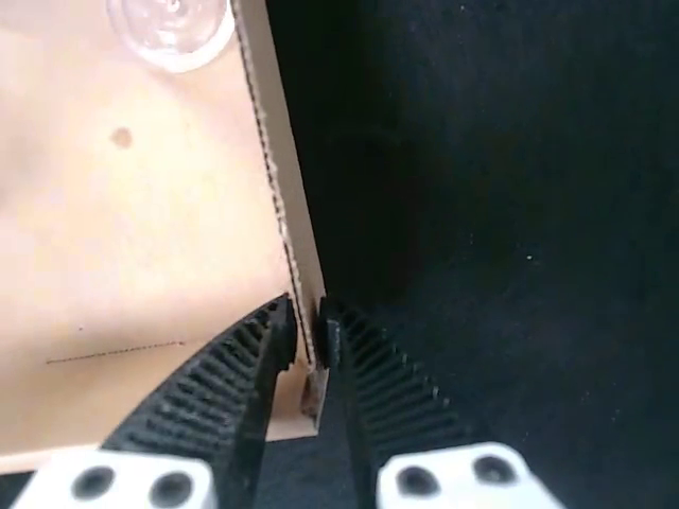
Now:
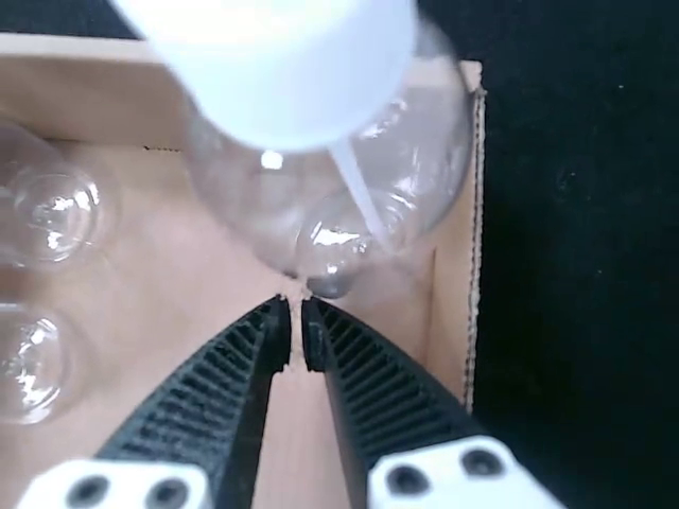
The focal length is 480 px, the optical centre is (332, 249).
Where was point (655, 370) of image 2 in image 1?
[508, 102]
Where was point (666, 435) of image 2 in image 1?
[519, 164]
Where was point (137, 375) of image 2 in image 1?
[21, 201]
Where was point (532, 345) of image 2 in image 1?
[388, 100]
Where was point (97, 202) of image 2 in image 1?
out of view
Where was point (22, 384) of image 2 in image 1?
out of view
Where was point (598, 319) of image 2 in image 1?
[452, 59]
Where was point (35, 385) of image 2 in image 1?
out of view
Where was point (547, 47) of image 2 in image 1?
out of view
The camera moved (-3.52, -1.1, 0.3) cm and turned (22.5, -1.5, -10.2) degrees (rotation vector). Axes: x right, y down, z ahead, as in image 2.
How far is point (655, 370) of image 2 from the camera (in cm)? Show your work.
Same point in image 1: (508, 102)
Lens distortion: small
Without the rotation = (508, 102) rotated by (-22.5, 1.5, 10.2) degrees = (524, 327)
Parallax in x = 524 - 655 = -131 px
Pixels from centre = 524 - 332 = 192 px
Depth = (focal length × move right - pixels from centre × move ahead) / parallax = (480 × (-3.52) - 192 × 0.3) / (-131) = (-1689.6 - 57.6) / (-131) = -1747.2 / (-131) = 13.3 cm
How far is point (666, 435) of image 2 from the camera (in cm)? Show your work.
Same point in image 1: (519, 164)
Lens distortion: small
Without the rotation = (519, 164) rotated by (-22.5, 1.5, 10.2) degrees = (533, 392)
Parallax in x = 533 - 666 = -133 px
Pixels from centre = 533 - 332 = 201 px
Depth = (focal length × move right - pixels from centre × move ahead) / parallax = (480 × (-3.52) - 201 × 0.3) / (-133) = (-1689.6 - 60.3) / (-133) = -1749.9 / (-133) = 13.2 cm
